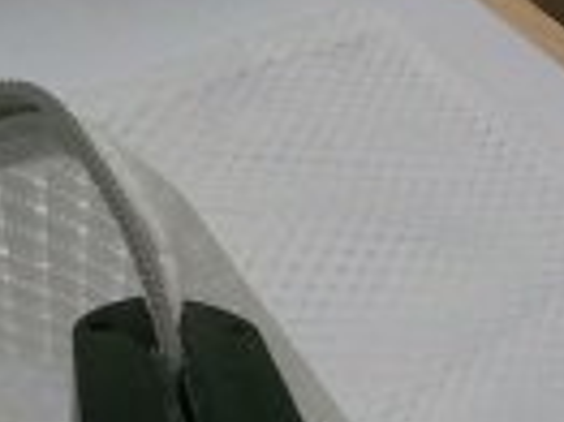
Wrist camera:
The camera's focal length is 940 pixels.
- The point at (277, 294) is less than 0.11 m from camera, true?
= Nope
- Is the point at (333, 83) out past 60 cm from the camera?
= Nope
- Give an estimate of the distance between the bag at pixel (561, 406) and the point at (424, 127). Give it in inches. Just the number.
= 4.4
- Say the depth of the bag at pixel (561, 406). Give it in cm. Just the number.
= 27.3
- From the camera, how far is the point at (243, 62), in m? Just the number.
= 0.329
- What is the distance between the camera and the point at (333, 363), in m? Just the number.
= 0.247
